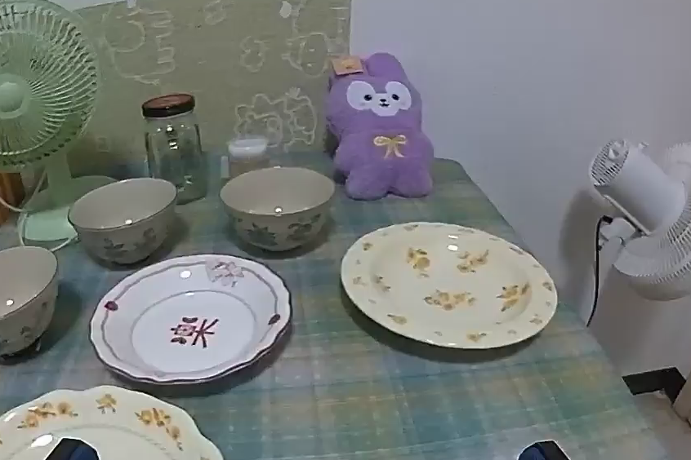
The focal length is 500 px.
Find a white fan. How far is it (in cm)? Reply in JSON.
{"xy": [679, 204], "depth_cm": 63.0}
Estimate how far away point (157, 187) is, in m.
0.558
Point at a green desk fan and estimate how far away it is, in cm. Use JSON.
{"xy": [12, 79], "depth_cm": 43.2}
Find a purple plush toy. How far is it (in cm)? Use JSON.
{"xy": [375, 108], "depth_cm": 63.1}
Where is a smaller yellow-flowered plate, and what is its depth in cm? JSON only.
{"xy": [443, 285], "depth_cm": 49.1}
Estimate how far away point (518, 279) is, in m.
0.465
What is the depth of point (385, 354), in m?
0.419
